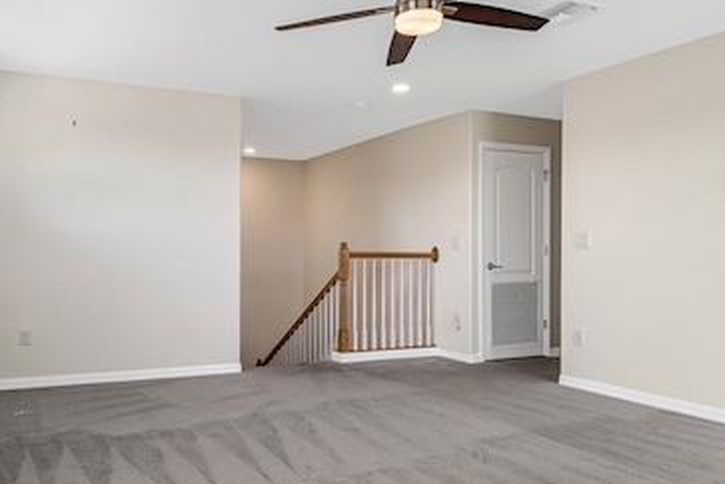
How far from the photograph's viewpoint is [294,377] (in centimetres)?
517

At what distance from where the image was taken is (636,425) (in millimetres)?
4131

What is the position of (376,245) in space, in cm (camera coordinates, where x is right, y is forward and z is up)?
(13, 764, -5)

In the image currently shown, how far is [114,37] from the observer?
3.81 m

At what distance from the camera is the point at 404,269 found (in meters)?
6.75

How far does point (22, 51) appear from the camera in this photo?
13.0 ft

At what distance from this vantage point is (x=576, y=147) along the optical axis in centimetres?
533

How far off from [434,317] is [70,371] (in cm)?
386

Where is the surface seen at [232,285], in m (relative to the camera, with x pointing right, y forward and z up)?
(-1.23, 5.36, -0.41)

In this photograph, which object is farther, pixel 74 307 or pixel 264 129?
pixel 264 129

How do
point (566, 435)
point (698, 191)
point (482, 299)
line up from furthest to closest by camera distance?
point (482, 299)
point (698, 191)
point (566, 435)

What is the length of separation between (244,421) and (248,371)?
5.65 feet

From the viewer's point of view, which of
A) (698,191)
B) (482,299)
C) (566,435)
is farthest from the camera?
(482,299)

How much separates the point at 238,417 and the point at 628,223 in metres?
3.29

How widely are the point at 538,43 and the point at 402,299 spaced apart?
3089 mm

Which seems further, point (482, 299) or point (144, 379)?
point (482, 299)

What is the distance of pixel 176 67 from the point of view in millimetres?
4485

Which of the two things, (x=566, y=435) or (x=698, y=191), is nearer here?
(x=566, y=435)

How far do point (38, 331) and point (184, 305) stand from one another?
126cm

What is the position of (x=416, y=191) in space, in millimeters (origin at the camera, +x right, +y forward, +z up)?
(564, 7021, 565)

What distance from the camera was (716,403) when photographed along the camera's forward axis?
14.3ft

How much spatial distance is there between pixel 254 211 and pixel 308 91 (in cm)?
380

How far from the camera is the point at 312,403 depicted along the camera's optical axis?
428cm
